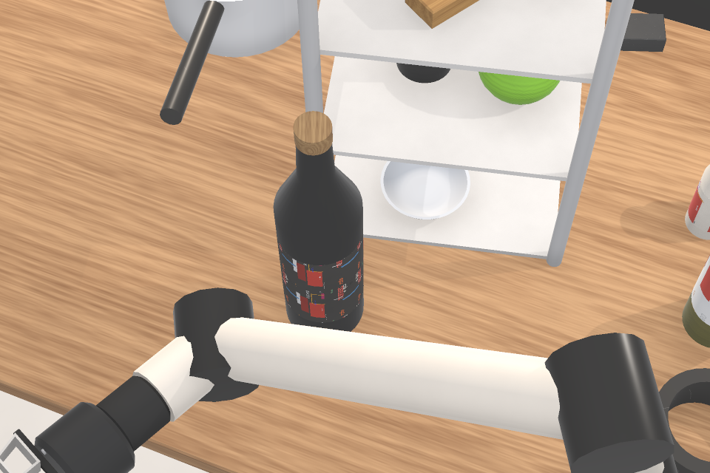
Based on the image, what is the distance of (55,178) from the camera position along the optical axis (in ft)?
4.20

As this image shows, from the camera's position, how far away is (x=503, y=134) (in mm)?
1121

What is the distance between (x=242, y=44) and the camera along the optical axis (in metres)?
1.34

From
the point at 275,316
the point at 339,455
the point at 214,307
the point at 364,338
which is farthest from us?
the point at 275,316

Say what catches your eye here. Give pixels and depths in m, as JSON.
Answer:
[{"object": "bottle", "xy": [320, 233], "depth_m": 1.014}, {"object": "bowl", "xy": [424, 189], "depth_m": 1.256}]

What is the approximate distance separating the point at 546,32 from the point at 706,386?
0.36m

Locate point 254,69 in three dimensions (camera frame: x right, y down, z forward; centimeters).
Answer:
(-11.0, -18.4, 134.9)

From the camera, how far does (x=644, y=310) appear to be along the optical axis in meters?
1.20

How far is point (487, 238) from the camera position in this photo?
123.1 cm

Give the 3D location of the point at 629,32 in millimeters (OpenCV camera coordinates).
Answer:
(300, -224, 1343)

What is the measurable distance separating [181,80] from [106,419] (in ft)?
1.24

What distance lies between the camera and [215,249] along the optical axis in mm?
1234

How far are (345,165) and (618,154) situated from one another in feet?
0.94

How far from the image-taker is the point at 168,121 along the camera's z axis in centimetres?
118.2

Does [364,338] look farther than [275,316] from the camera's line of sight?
No

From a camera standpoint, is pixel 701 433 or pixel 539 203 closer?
pixel 701 433

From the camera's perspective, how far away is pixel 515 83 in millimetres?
1087

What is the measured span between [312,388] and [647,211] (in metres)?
0.47
